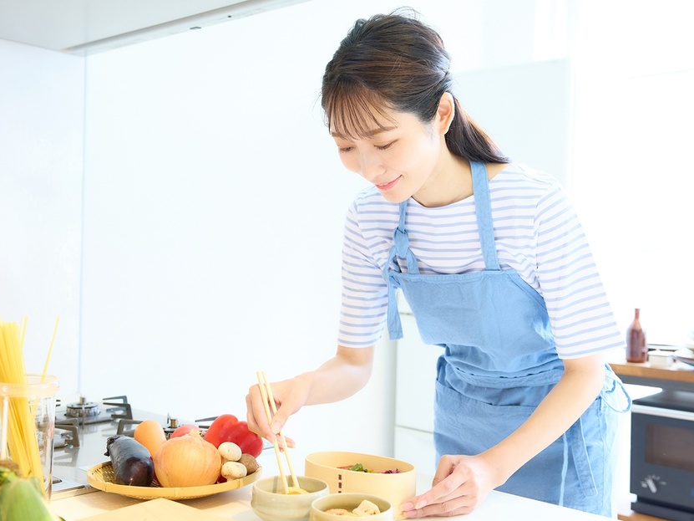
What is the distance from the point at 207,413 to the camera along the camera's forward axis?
89.8 inches

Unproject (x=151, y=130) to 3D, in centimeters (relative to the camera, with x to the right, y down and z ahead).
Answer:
(-55, -36, 211)

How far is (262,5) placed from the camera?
1.40m

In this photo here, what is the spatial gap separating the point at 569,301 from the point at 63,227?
136 centimetres

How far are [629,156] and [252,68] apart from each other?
1.62 m

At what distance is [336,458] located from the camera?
3.46 feet

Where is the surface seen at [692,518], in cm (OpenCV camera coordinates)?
(111, 83, 241)

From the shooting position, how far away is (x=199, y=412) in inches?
88.4

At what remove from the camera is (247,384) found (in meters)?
2.40

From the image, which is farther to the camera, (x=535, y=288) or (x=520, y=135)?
(x=520, y=135)

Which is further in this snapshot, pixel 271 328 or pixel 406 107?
pixel 271 328

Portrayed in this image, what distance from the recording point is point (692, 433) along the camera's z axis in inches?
94.8

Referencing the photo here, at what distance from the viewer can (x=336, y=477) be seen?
0.98 meters

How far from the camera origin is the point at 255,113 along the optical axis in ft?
8.07

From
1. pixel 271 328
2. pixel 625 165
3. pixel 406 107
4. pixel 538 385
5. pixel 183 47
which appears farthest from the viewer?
pixel 625 165

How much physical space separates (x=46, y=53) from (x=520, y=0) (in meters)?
2.09

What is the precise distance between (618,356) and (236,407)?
53.9 inches

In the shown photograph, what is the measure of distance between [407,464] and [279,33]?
1.92 metres

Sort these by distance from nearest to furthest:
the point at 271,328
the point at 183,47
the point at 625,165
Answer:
the point at 183,47, the point at 271,328, the point at 625,165

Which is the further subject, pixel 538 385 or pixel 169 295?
pixel 169 295

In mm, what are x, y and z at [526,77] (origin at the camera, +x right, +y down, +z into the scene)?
(662, -674, 2777)

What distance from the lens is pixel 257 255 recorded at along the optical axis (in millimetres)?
2478

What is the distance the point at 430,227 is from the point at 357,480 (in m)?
0.47
